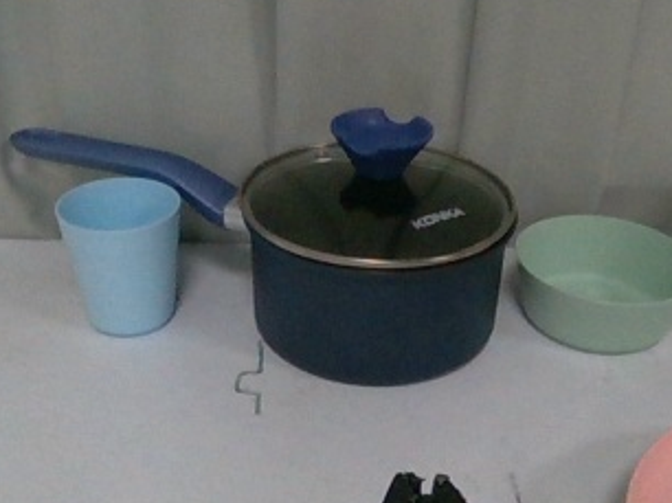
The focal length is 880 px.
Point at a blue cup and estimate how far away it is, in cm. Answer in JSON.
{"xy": [137, 205], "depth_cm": 57.2}
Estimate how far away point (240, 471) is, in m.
0.467
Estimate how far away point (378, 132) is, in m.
0.509
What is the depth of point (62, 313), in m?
0.597
